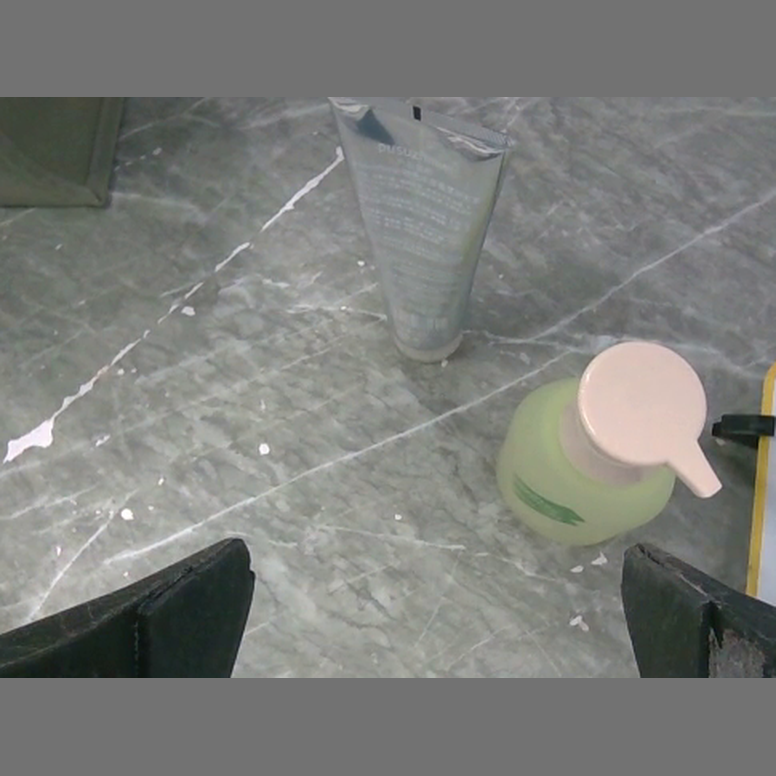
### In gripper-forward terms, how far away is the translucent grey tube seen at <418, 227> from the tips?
Looks like 0.192 meters.

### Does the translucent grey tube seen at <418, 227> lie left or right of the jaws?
From what I can see, left.

